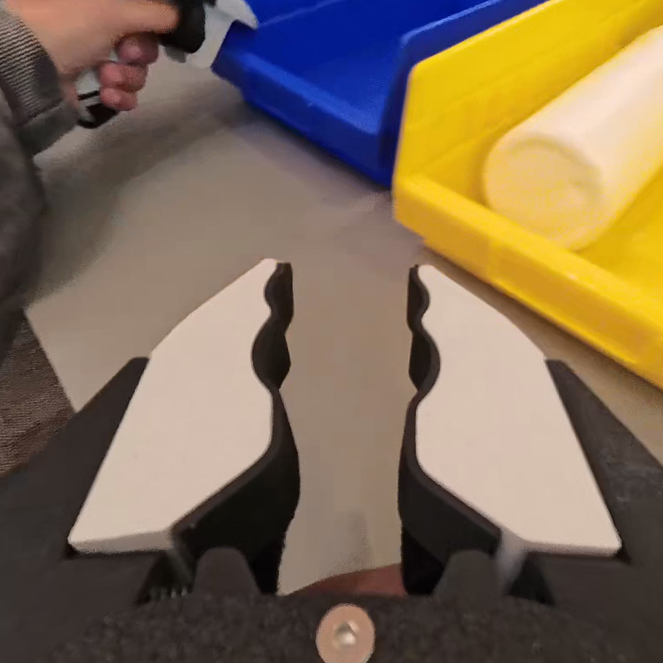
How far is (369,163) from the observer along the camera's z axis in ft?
0.96

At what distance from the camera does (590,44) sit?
0.956 ft

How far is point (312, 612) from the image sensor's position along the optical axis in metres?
0.05

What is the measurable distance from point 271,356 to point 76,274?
0.766ft

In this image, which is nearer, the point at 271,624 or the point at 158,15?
the point at 271,624

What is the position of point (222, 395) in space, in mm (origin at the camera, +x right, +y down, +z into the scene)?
(-19, 11, 85)

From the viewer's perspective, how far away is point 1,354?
0.899 feet

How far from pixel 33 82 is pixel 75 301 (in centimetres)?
12.6

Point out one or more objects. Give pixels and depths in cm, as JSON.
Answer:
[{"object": "yellow bin", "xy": [581, 318], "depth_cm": 20.1}, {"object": "white bottle", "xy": [606, 134], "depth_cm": 21.9}]

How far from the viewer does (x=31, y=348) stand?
1131mm

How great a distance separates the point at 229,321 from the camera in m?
0.10

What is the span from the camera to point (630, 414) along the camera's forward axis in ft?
0.68

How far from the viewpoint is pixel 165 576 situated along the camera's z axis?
6.4 cm

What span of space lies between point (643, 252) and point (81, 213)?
0.35 meters

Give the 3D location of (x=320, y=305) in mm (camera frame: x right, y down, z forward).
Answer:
(-5, -15, 258)

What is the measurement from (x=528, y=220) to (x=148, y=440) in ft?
0.77
